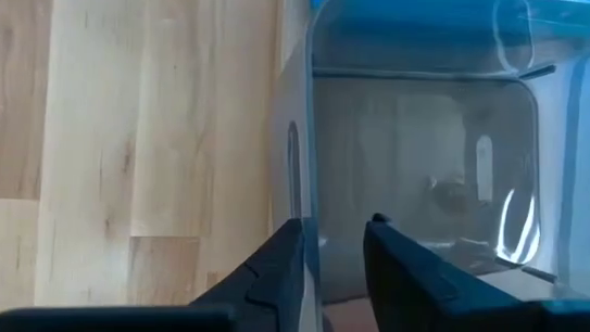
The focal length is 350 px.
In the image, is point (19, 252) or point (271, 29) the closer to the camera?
point (19, 252)

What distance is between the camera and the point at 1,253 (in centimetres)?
18.0

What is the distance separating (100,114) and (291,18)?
0.127 metres

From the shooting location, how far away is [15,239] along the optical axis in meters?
0.182

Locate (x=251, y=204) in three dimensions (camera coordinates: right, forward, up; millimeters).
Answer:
(-27, 220, -24)

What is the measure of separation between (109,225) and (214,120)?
0.083 metres

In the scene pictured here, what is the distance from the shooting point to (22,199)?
0.182m

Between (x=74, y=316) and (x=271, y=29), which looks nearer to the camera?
(x=74, y=316)

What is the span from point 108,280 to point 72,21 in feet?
0.463

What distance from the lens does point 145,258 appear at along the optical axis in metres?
0.202

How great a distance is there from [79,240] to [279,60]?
15.5 cm

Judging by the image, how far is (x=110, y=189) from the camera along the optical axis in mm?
195

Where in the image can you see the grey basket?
(425, 162)

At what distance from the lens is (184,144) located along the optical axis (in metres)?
0.207

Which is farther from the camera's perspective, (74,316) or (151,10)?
(151,10)

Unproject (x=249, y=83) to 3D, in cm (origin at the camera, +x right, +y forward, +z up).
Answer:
(-2.8, 21.8, 5.1)

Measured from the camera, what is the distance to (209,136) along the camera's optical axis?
21.1cm

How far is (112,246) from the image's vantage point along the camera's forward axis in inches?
7.71
